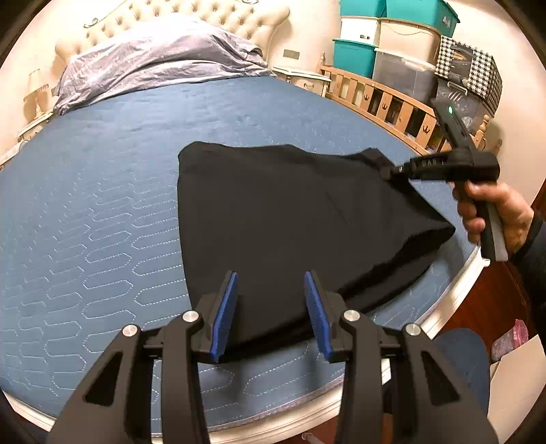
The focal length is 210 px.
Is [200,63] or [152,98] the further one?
[200,63]

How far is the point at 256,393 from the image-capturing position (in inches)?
4.61

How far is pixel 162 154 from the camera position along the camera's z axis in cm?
31.8

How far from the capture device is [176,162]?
0.301 metres

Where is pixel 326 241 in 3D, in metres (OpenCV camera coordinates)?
(0.051, 0.015, 0.193)

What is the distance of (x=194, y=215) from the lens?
201 mm

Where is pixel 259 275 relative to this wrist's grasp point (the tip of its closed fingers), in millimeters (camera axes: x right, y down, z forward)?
(-10, 4, 32)

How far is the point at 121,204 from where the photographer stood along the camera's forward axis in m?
0.225

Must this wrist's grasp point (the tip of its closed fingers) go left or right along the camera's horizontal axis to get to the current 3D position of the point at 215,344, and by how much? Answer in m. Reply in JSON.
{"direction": "left", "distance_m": 0.020}

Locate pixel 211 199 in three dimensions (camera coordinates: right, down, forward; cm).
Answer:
(-6.4, -2.7, 21.4)

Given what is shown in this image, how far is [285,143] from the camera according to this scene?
388 mm

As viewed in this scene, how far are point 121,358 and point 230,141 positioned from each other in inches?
14.88

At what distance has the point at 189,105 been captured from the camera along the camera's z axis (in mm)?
547

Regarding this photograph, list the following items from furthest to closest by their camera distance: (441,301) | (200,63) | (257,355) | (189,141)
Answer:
1. (200,63)
2. (189,141)
3. (441,301)
4. (257,355)

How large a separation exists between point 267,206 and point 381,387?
18.9cm

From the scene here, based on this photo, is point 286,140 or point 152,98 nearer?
point 286,140

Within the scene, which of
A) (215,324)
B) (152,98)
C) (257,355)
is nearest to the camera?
(215,324)

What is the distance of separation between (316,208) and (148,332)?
19.1 centimetres

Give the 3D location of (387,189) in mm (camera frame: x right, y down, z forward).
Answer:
(159, -50, 260)

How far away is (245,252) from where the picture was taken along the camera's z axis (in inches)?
6.99

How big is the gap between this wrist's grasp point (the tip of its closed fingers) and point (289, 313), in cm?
3.0

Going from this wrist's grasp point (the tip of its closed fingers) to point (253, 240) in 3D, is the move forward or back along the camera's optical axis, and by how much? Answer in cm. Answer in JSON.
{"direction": "forward", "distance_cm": 5.6}

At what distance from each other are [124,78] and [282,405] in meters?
1.426

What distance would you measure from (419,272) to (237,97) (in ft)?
2.391

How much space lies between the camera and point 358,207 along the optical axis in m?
0.229

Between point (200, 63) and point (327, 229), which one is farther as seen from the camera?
point (200, 63)

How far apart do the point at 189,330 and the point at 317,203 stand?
0.614ft
